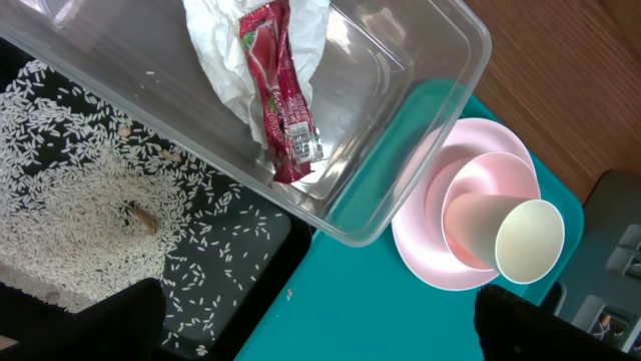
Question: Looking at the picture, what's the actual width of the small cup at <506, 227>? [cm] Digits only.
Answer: 6.6

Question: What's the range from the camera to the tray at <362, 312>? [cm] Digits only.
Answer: 34.8

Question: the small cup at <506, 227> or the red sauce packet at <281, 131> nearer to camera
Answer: red sauce packet

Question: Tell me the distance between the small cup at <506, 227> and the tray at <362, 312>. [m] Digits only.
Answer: 0.168

